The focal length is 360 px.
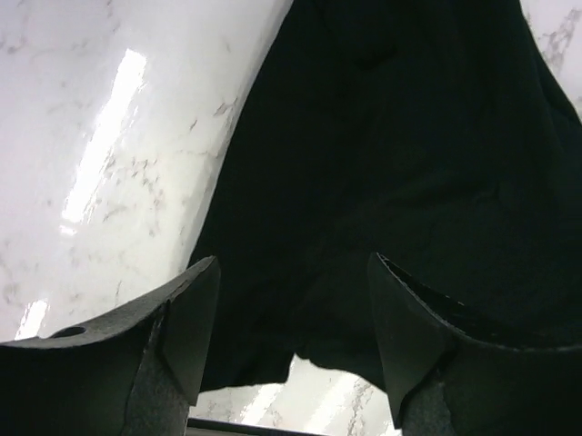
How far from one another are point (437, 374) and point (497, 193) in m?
0.305

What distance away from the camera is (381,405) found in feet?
1.382

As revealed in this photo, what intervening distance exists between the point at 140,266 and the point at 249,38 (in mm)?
180

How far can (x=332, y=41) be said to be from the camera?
235 mm

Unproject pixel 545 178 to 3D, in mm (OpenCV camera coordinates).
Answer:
(241, -40, 341)

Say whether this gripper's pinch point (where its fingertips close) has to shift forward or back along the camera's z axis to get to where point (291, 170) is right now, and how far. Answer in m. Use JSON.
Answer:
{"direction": "forward", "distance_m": 0.118}

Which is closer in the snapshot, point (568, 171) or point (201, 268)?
point (201, 268)

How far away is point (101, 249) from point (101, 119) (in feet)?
0.303

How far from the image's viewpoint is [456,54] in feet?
0.870

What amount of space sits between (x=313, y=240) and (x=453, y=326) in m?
0.225

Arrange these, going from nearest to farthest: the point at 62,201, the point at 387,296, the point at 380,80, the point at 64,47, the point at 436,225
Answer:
the point at 387,296 < the point at 64,47 < the point at 62,201 < the point at 380,80 < the point at 436,225

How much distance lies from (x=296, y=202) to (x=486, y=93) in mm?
179

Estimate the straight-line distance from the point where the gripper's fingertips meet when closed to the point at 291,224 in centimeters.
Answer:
14.0

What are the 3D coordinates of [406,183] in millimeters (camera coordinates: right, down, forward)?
(93, -31, 298)

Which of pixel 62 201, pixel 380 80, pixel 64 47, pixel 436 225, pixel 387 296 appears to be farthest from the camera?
pixel 436 225

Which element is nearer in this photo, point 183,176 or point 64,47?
point 64,47

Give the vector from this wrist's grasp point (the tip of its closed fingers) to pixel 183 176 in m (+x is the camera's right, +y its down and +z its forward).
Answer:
(-0.078, -0.049, 0.101)

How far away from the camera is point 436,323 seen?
0.078 meters

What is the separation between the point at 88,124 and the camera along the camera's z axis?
0.221 metres

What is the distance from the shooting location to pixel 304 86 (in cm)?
24.3

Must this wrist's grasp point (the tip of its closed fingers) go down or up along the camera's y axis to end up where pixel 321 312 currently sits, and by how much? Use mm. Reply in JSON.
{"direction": "down", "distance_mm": 68}

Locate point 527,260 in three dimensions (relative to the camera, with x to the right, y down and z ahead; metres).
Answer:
(0.253, 0.044, 0.385)

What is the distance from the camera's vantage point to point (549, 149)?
0.328 metres

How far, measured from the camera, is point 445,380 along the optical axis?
7.1cm

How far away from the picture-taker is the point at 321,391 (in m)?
0.382

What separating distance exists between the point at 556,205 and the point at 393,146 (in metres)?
0.210
